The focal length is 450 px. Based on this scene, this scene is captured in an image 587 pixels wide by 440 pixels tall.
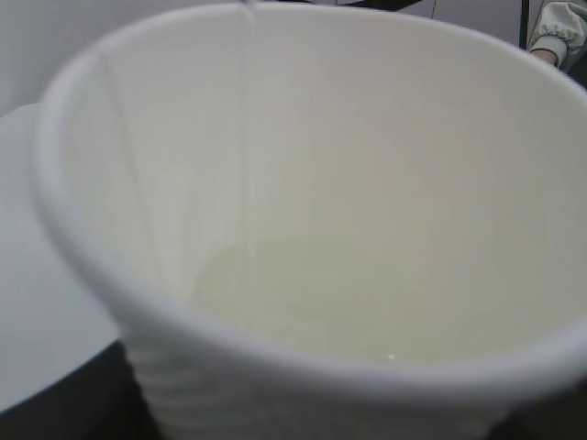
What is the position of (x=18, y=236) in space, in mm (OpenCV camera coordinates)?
(-237, 27, 393)

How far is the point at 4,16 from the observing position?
0.537 meters

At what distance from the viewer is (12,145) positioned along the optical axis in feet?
1.723

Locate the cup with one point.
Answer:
(367, 120)

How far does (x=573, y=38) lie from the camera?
92.7 centimetres

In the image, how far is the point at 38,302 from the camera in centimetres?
33.4

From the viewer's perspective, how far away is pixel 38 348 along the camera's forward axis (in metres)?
0.301

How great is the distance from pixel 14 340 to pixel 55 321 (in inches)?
1.05

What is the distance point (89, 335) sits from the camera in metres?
0.312

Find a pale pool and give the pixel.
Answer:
(302, 294)

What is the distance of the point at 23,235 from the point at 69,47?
31.5 centimetres

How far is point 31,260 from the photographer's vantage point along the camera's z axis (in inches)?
14.53

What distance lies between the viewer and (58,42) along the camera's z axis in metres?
0.588

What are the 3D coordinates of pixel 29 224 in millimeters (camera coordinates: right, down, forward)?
(-236, 17, 407)
